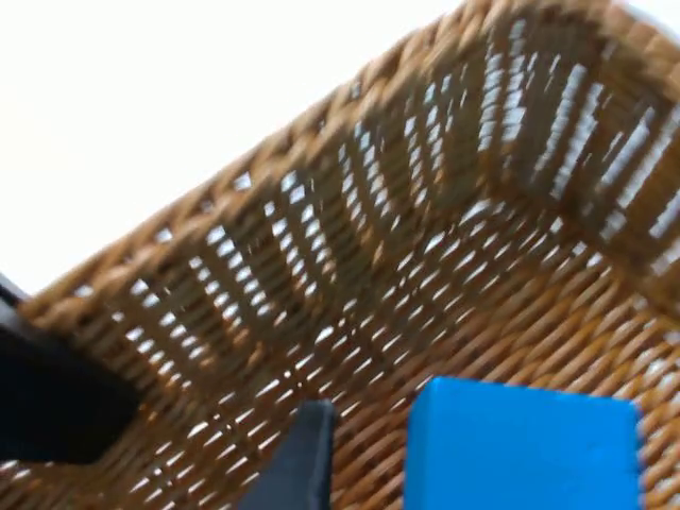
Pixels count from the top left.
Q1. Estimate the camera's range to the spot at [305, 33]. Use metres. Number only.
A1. 0.438

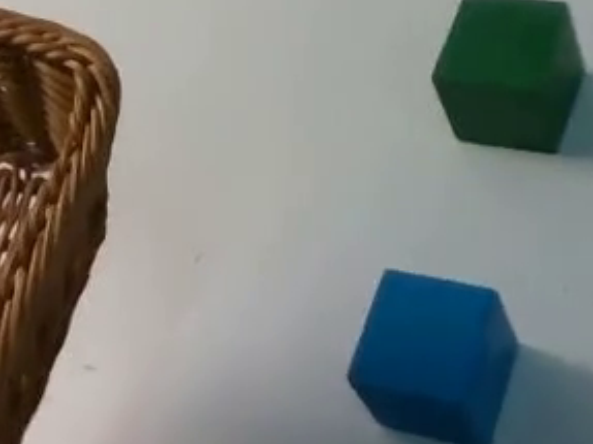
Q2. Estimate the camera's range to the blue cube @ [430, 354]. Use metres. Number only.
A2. 0.481

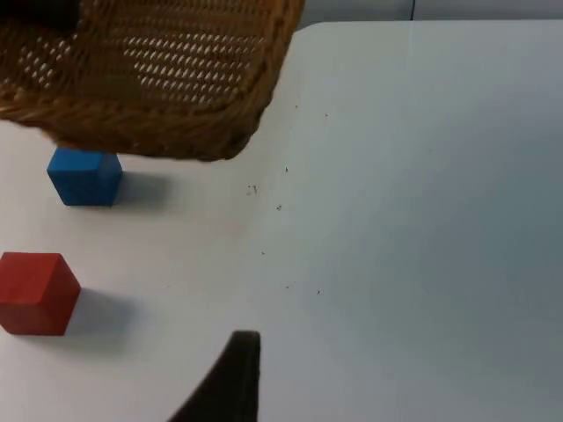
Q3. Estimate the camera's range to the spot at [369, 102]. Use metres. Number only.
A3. 0.628

